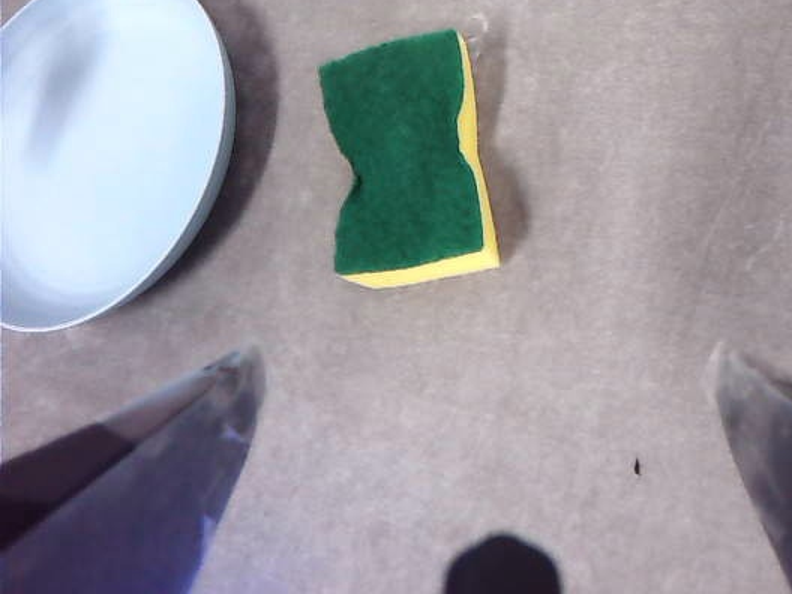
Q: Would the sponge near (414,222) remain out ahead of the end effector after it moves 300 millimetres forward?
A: no
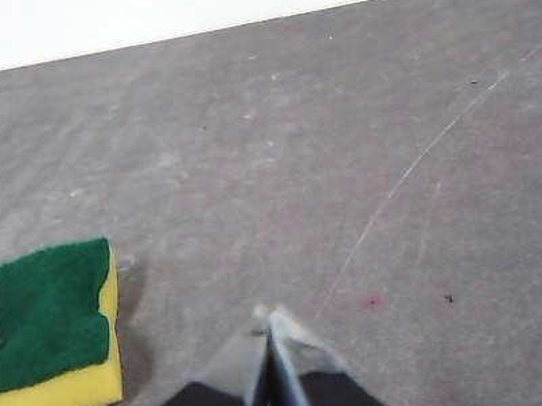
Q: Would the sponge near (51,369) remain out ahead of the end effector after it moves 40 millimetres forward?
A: yes
